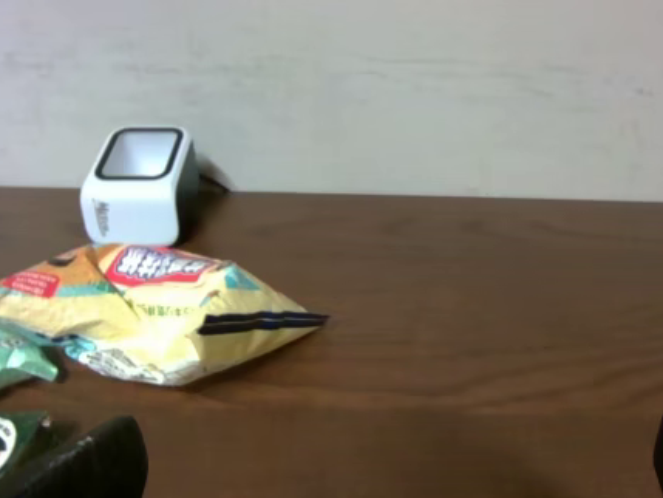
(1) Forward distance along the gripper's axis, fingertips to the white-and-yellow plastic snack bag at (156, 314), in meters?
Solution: 0.214 m
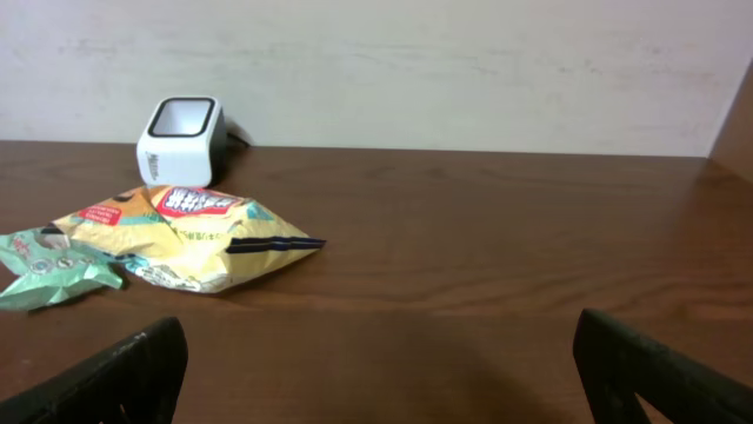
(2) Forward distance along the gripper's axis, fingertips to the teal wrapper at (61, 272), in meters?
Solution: 0.189 m
